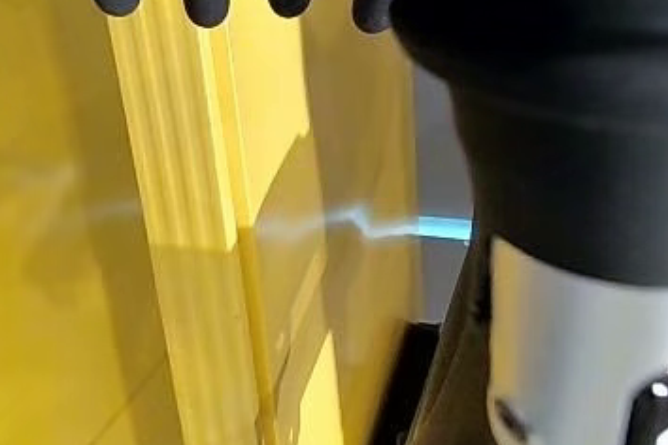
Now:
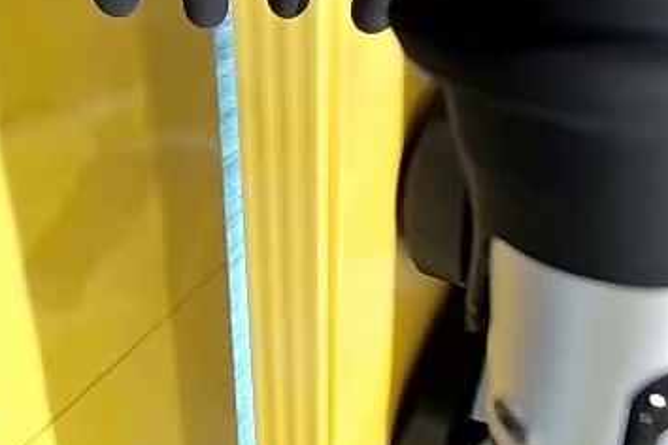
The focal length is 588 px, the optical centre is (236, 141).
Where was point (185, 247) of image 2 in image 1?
[134, 327]
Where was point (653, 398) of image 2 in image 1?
on the gripper
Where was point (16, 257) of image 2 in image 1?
out of view
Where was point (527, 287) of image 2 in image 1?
on the gripper
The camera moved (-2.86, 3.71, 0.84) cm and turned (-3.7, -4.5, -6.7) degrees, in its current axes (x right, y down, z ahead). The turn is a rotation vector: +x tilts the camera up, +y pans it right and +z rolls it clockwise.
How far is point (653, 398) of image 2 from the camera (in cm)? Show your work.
In image 1: it moves with the camera, so can't triangulate
Estimated depth ≈ 6.8 cm
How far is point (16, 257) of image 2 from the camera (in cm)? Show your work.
In image 1: out of view, so can't triangulate
Estimated depth ≈ 54.6 cm
